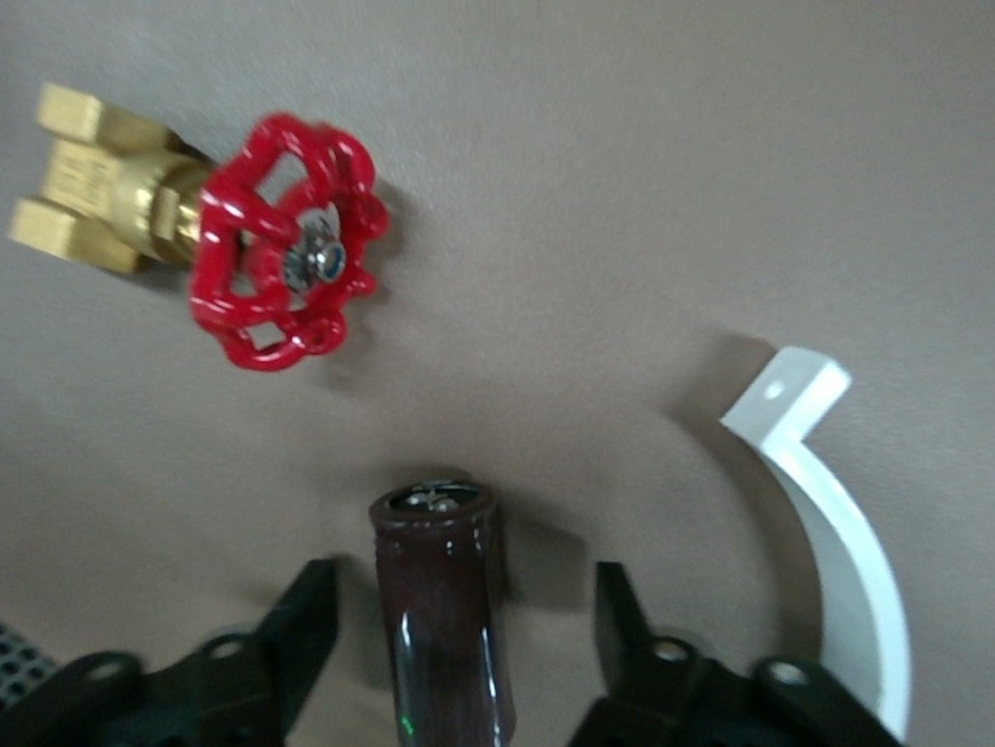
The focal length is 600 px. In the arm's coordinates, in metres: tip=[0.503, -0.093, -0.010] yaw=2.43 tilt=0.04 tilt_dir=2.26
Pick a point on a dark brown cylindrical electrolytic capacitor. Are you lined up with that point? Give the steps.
Dark brown cylindrical electrolytic capacitor: at (443, 598)
Going straight down, the gripper lands at: (464, 608)
Offset right in the picture ≈ -0.003 m
Offset up in the picture ≈ 0.019 m
Picture right, in the arm's axes = (cos(yaw), sin(yaw)) = (cos(2.43), sin(2.43)) = (-0.757, 0.653)
Picture up, in the arm's axes = (-sin(yaw), cos(yaw)) = (-0.653, -0.757)
Move = offset right × picture right + offset up × picture up = -0.003 × (-0.757, 0.653) + 0.019 × (-0.653, -0.757) = (-0.010, -0.016) m
Target = tip + move = (0.503, -0.093) + (-0.010, -0.016) = (0.493, -0.109) m
Length of the move = √((-0.010)² + (-0.016)²) = 0.019 m
Lined up (within 0.02 m)? 0.019 < 0.02, so yes
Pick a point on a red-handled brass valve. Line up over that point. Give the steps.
Red-handled brass valve: at (251, 234)
Going straight down, the gripper lands at: (464, 608)
Offset right in the picture ≈ -0.034 m
Offset up in the picture ≈ 0.093 m
Picture right, in the arm's axes = (cos(yaw), sin(yaw)) = (cos(2.43), sin(2.43)) = (-0.757, 0.653)
Picture up, in the arm's axes = (-sin(yaw), cos(yaw)) = (-0.653, -0.757)
Move = offset right × picture right + offset up × picture up = -0.034 × (-0.757, 0.653) + 0.093 × (-0.653, -0.757) = (-0.035, -0.093) m
Target = tip + move = (0.503, -0.093) + (-0.035, -0.093) = (0.468, -0.186) m
Length of the move = √((-0.035)² + (-0.093)²) = 0.099 m
Lined up before the move (within 0.02 m)? 0.099 ≥ 0.02, so no
